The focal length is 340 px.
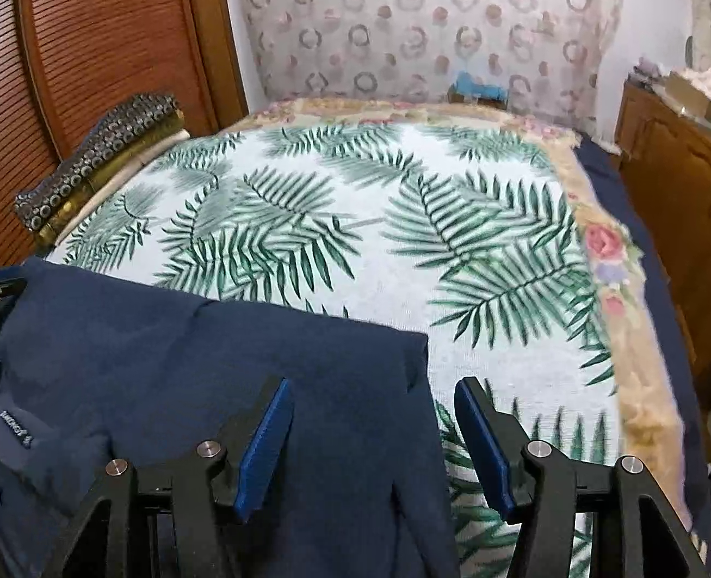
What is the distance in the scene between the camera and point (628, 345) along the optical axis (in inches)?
17.13

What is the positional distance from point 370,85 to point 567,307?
6.996 feet

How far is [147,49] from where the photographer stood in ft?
2.706

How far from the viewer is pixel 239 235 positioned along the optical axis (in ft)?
0.976

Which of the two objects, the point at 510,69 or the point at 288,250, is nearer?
the point at 288,250

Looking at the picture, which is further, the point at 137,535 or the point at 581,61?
the point at 581,61

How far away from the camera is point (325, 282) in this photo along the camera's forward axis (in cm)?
25.0

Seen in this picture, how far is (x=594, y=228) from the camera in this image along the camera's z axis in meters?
0.640

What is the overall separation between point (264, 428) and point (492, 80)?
217.0 centimetres

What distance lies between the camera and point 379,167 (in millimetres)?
365

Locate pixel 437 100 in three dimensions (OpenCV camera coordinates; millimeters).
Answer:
(485, -1161, 1851)

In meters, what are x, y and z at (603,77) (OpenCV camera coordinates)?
(1.431, -1.276, 1.343)

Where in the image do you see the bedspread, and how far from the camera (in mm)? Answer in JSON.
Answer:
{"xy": [376, 232], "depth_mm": 287}

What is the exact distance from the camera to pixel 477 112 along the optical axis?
121.9cm

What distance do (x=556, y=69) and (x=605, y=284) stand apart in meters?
1.692

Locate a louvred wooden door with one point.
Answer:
[93, 47]

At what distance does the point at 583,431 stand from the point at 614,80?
2249mm

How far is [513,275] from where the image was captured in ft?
0.788
